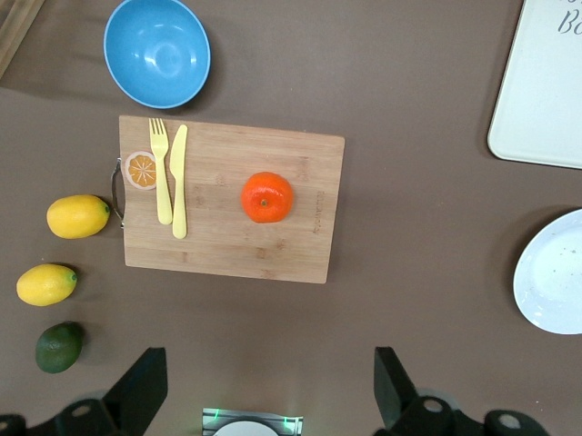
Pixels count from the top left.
> How much distance separates the camera from the point at (x=194, y=183)?
53.8 cm.
> hey which is further back, the point at (x=431, y=148) or the point at (x=547, y=394)
The point at (x=547, y=394).
> How far does the point at (x=414, y=95) lie from the point of view of this shot?
51.3 cm.
